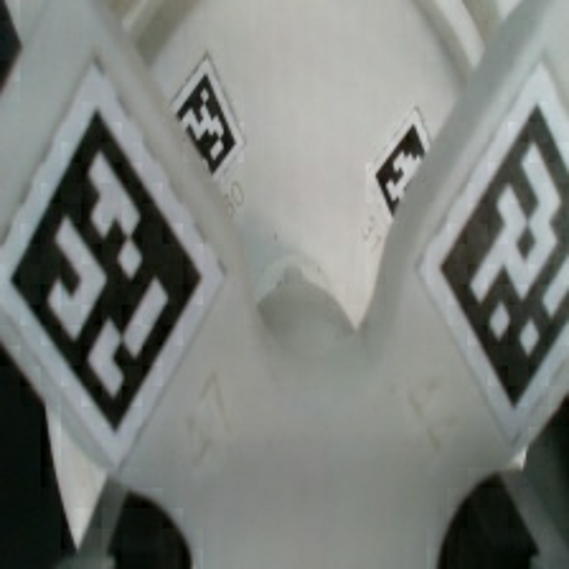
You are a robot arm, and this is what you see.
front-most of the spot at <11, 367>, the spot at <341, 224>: the spot at <341, 224>
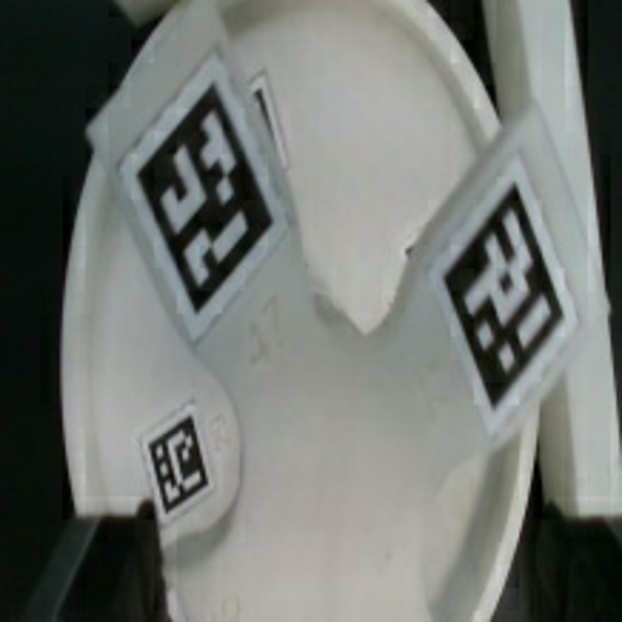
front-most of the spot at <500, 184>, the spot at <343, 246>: the spot at <500, 184>
